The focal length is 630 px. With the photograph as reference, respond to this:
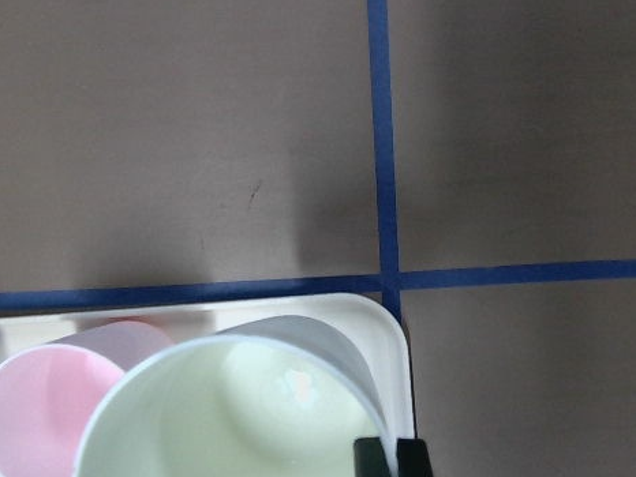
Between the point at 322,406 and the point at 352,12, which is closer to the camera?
the point at 322,406

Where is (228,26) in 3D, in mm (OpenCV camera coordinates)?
(-45, -108, 327)

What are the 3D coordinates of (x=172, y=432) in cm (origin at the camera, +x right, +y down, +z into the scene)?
(-4.8, 6.4, 21.0)

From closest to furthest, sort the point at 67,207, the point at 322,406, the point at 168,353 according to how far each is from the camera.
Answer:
the point at 168,353
the point at 322,406
the point at 67,207

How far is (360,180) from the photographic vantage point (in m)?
0.331

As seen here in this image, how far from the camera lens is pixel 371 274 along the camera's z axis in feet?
1.106

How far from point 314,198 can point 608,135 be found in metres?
0.154

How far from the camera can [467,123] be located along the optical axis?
1.059ft

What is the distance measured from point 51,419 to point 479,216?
0.777 feet

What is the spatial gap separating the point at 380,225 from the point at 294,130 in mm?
67

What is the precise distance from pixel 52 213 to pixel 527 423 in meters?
0.281

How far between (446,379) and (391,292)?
57mm

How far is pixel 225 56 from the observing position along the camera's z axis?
329 mm

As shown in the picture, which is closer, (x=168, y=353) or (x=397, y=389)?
(x=168, y=353)

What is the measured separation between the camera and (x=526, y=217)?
326mm

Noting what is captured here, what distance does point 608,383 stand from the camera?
33.3 centimetres

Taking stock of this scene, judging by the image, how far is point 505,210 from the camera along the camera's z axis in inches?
12.85

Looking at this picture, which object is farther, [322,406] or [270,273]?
[270,273]

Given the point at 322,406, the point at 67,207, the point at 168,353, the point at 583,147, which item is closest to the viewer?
the point at 168,353

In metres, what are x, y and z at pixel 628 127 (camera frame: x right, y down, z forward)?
(0.158, -0.057, 0.316)

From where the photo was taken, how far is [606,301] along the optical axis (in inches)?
12.89

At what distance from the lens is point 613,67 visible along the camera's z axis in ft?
1.027
